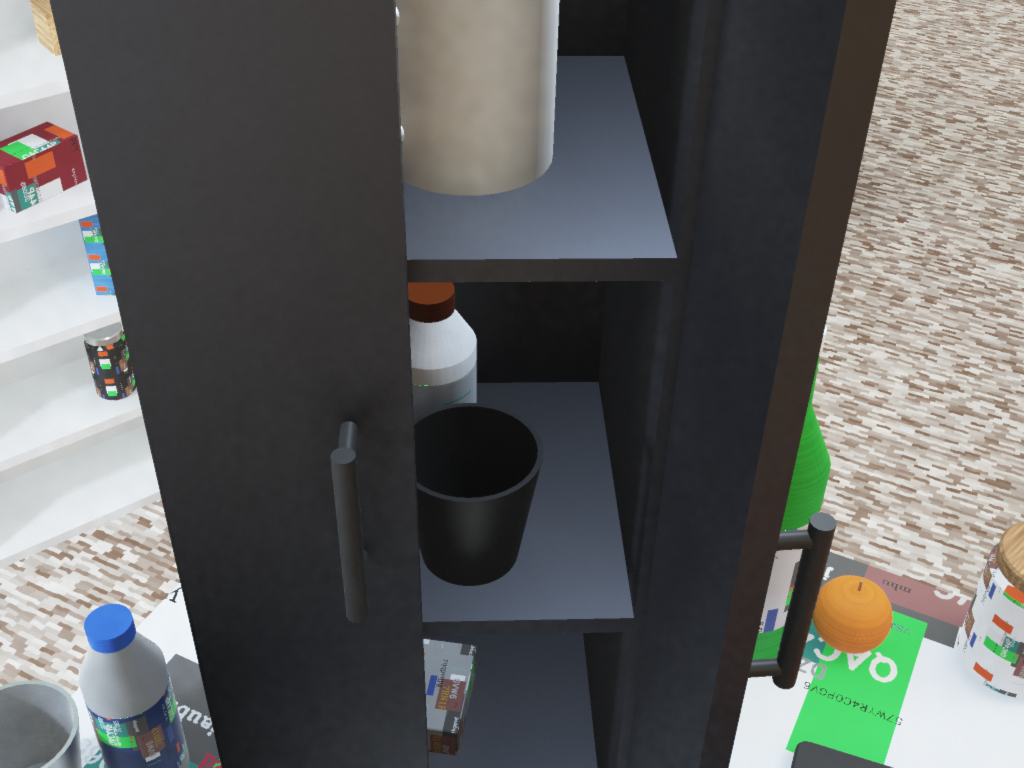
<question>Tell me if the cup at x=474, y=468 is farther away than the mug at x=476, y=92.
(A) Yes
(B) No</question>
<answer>A</answer>
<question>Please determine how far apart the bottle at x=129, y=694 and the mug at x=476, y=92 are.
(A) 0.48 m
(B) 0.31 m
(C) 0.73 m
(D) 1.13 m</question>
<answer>A</answer>
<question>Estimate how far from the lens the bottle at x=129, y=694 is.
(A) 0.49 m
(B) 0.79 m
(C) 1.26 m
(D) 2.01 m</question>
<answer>B</answer>
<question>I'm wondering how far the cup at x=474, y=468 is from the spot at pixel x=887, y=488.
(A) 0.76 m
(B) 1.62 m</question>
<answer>B</answer>
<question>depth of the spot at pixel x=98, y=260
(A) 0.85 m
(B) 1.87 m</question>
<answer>B</answer>
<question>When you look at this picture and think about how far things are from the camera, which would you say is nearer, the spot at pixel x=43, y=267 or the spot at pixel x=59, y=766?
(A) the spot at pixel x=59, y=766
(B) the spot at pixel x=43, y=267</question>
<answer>A</answer>
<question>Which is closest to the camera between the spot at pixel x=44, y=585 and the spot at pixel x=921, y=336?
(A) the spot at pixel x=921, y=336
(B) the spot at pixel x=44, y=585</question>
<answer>B</answer>
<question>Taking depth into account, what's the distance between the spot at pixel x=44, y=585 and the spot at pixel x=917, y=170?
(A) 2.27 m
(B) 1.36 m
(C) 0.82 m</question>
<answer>A</answer>
